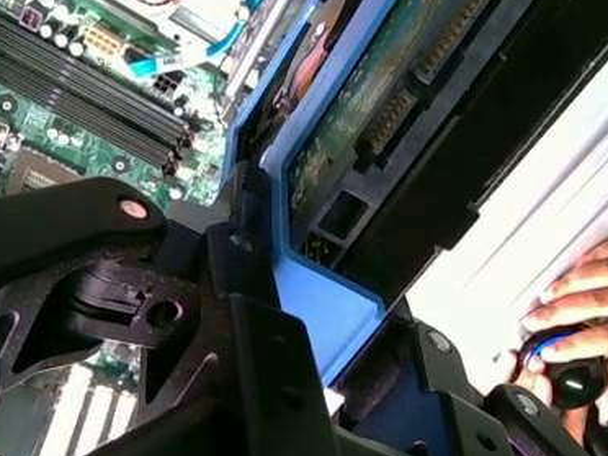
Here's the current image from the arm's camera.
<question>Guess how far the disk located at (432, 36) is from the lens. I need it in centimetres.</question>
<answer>Approximately 12.3 centimetres.</answer>
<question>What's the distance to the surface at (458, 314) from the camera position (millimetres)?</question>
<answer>Approximately 496 millimetres.</answer>
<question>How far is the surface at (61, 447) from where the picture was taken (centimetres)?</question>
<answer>Approximately 40.6 centimetres.</answer>
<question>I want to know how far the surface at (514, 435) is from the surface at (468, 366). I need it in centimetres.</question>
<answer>Approximately 42.1 centimetres.</answer>
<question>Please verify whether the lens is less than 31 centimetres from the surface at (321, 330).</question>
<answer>Yes.</answer>
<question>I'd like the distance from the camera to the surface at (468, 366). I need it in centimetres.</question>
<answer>Approximately 52.0 centimetres.</answer>
